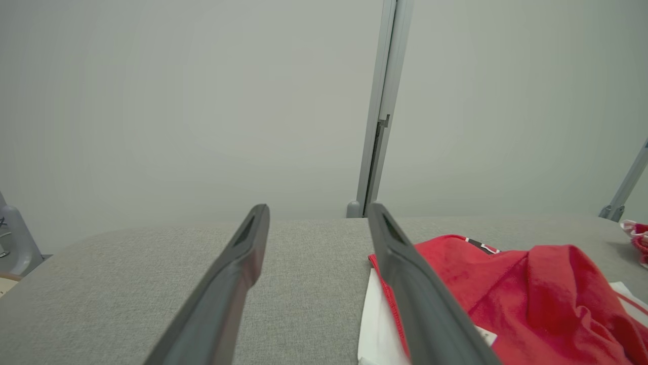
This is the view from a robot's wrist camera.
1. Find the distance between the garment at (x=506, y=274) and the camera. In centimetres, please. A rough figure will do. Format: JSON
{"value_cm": 24}
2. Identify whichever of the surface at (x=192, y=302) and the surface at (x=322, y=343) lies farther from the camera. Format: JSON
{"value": "surface at (x=322, y=343)"}
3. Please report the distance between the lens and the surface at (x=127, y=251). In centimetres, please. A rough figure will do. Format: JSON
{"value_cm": 33}
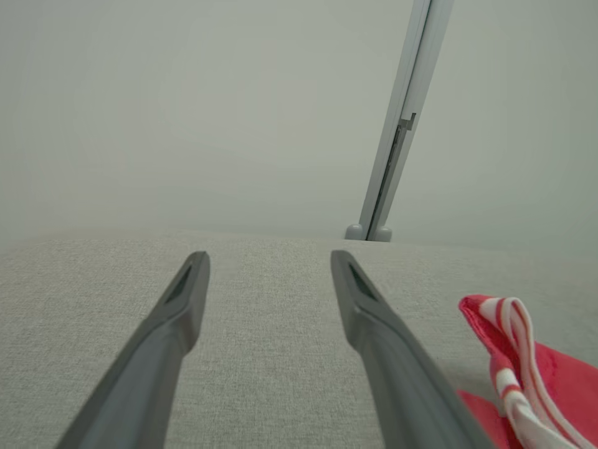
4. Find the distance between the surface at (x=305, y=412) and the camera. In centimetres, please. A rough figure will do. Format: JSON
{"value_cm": 19}
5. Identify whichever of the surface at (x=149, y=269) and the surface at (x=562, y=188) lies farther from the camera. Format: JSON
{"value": "surface at (x=562, y=188)"}
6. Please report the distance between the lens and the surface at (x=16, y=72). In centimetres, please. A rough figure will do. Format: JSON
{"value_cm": 55}
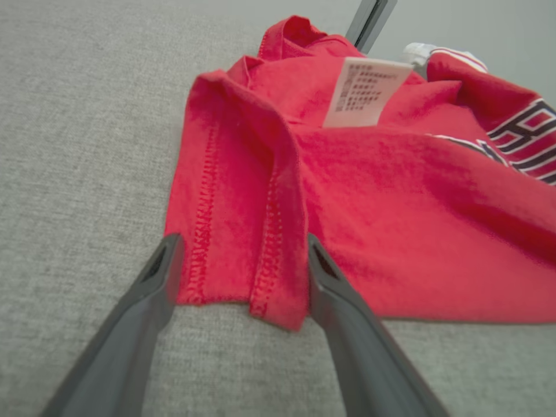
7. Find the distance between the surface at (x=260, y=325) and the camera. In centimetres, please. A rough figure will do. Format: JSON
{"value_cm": 9}
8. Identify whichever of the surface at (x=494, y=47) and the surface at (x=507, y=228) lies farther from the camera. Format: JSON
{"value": "surface at (x=494, y=47)"}
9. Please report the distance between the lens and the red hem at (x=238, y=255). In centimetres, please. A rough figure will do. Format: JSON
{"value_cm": 10}
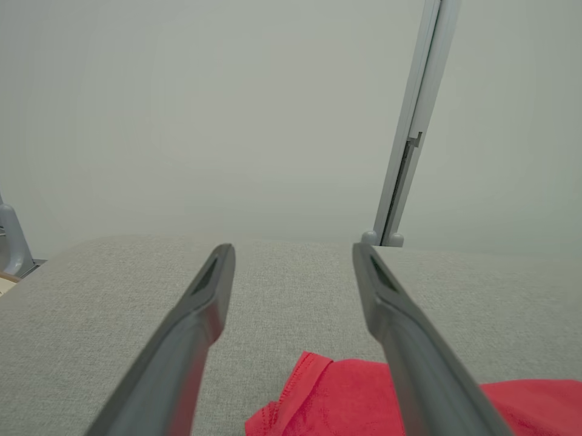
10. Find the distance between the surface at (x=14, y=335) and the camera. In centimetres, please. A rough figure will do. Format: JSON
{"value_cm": 27}
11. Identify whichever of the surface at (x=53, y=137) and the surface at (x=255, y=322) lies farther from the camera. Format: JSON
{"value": "surface at (x=53, y=137)"}
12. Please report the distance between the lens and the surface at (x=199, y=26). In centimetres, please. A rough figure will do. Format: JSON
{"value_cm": 61}
